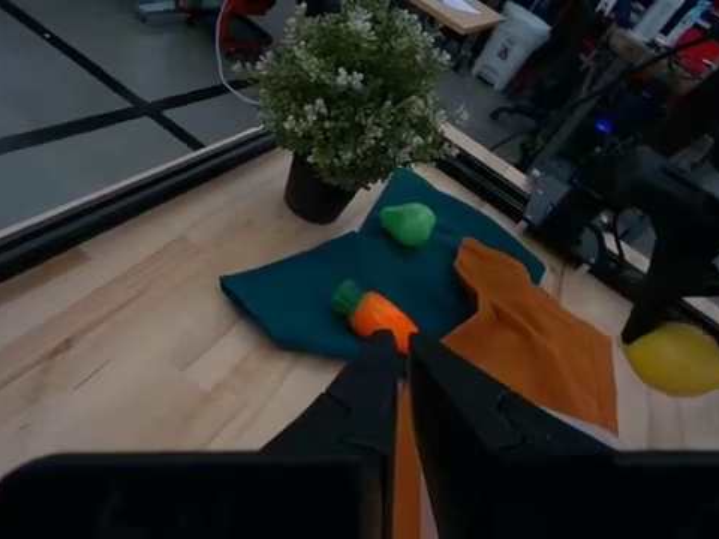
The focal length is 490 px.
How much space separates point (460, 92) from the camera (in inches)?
154.49

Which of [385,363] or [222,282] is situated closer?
[385,363]

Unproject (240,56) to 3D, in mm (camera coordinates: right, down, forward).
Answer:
(-715, -1278, 2902)

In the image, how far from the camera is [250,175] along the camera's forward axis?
532mm

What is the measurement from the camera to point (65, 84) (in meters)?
2.006

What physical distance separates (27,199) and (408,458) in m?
1.630

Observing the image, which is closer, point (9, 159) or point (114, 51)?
point (9, 159)

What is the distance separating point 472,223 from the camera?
635 millimetres

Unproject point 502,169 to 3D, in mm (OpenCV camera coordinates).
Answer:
(245, -170, 831)

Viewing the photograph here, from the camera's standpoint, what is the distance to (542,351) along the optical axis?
0.490 m

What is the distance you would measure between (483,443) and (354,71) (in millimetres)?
393

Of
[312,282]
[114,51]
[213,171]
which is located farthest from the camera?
[114,51]

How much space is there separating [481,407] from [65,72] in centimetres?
252.1

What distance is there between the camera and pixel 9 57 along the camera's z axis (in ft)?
6.491

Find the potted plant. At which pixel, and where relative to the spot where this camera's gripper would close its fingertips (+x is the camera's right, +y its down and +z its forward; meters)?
[354,92], offset (-0.014, -0.162, 0.278)

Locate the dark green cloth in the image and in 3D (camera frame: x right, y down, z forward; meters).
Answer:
(310, 292), at (-0.044, 0.021, 0.433)

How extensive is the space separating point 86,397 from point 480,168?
63.2 cm

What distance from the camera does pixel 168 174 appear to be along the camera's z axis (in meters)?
0.457

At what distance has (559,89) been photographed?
11.634 ft
